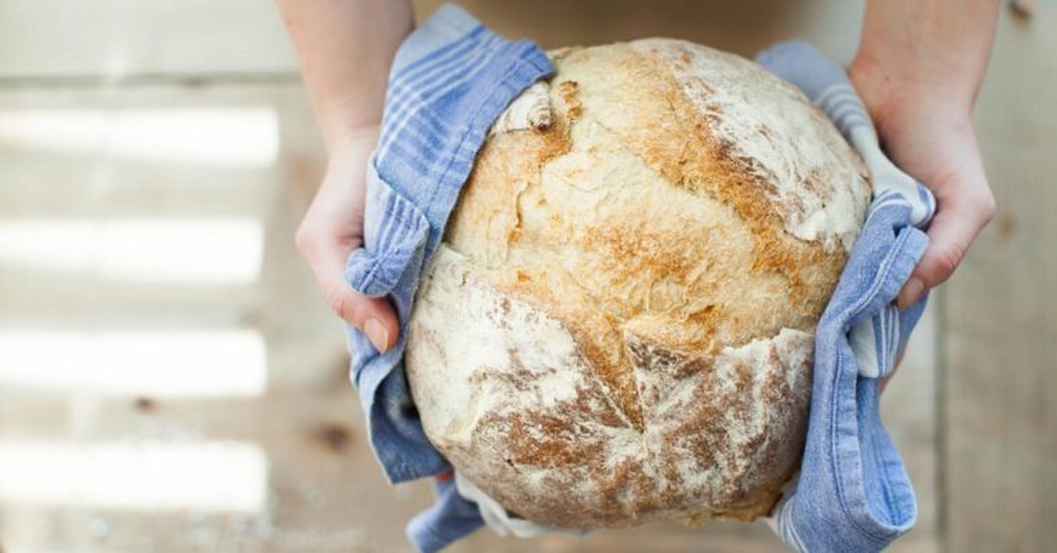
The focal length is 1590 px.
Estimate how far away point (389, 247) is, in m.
0.766
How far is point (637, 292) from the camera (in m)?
0.741
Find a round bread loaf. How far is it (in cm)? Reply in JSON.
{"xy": [637, 287], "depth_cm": 74.1}
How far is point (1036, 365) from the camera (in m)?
1.074
